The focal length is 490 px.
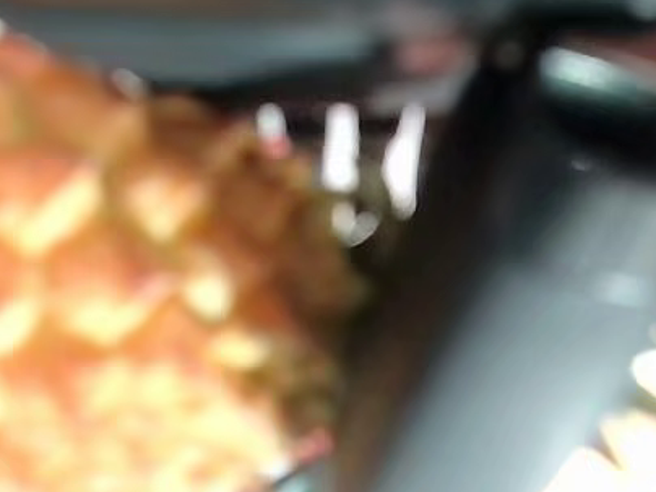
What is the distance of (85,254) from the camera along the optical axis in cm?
7.7

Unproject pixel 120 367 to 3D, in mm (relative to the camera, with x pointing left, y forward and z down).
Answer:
(33, 79, 19)

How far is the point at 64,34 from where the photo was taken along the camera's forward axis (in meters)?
0.068

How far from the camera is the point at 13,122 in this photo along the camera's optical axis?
0.252ft

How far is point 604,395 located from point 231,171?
0.226 ft

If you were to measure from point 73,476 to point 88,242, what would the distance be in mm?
43

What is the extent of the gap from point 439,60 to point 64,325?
66 mm

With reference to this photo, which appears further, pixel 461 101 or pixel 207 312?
pixel 207 312

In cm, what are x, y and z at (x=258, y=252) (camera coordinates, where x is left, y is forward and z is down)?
(1.2, 8.9, 0.1)

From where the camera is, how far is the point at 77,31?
0.067 m

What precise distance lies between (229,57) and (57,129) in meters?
0.032

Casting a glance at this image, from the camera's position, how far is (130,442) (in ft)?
0.286

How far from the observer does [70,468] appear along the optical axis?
0.087 meters

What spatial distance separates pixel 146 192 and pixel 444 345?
5.3cm

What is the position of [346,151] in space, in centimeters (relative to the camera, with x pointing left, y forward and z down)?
(-0.4, 11.7, -2.2)

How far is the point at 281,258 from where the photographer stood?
0.303 feet

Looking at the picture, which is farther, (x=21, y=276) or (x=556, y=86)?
(x=21, y=276)

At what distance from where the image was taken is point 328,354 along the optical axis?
0.307 feet

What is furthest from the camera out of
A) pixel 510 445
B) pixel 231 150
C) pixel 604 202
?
pixel 231 150

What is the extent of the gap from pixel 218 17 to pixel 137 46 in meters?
0.014

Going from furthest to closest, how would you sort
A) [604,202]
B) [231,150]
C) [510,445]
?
1. [231,150]
2. [510,445]
3. [604,202]

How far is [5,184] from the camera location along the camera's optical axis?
7.3cm
